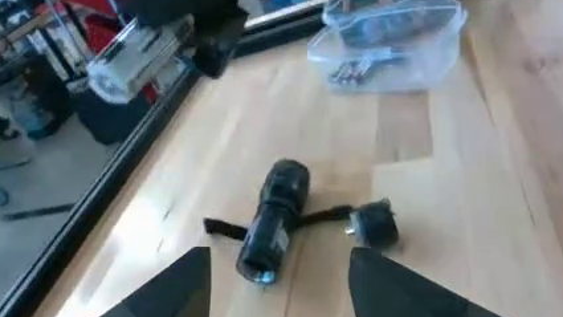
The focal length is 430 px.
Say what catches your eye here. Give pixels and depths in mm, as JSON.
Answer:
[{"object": "flashlight", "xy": [272, 219], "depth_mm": 274}]

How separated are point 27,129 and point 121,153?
10.146 ft

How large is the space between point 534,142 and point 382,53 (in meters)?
0.165

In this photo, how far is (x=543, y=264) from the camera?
0.218 meters

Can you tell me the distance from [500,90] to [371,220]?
0.182 m

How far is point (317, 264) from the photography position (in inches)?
10.53

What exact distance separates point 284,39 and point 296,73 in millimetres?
112

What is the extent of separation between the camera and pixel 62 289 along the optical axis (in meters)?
0.327

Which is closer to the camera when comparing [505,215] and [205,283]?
[205,283]

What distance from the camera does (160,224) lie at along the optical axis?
1.177ft

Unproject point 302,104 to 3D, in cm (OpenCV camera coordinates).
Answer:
(2.1, -5.6, 45.5)

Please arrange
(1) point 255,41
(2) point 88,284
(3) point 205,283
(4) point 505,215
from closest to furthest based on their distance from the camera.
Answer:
(3) point 205,283 → (4) point 505,215 → (2) point 88,284 → (1) point 255,41

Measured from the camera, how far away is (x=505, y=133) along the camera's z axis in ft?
1.018

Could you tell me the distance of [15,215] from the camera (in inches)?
90.77

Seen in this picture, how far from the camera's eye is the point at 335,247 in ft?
0.901

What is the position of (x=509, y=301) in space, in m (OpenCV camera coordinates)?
(0.108, 0.068, 0.207)

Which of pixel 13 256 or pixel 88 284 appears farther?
pixel 13 256

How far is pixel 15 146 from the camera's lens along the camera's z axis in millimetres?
3092
